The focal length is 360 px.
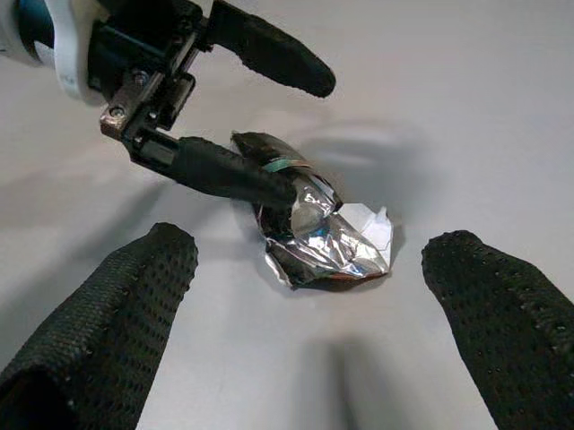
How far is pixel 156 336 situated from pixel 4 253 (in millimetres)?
223

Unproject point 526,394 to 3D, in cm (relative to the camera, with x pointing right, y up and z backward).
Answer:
(4.3, -3.3, -6.5)

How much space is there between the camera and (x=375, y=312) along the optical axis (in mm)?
180

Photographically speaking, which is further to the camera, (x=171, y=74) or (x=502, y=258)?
(x=171, y=74)

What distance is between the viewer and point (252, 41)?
19.5 cm

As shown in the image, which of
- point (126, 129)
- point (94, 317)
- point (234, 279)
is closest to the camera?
point (94, 317)

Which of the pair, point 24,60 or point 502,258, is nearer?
point 502,258

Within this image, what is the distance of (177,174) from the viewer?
153mm

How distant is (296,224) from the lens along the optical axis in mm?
186

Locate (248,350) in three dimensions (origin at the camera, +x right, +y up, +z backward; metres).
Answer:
(-0.019, -0.069, -0.179)

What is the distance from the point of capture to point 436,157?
0.782ft

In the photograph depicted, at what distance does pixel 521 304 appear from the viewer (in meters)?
0.064

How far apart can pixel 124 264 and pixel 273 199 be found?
8.8cm

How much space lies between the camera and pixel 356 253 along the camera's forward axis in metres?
0.181

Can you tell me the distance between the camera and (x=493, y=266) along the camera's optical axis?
0.074m

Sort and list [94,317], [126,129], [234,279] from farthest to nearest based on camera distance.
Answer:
[234,279] → [126,129] → [94,317]

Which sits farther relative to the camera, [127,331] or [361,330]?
[361,330]

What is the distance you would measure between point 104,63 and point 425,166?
7.45 inches

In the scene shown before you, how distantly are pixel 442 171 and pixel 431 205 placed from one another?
1.18 inches

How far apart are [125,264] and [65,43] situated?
11.9 cm

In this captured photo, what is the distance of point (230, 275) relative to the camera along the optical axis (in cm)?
20.6

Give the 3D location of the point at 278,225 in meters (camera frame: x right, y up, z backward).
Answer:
(-0.004, -0.008, -0.186)

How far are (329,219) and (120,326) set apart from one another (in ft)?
0.444
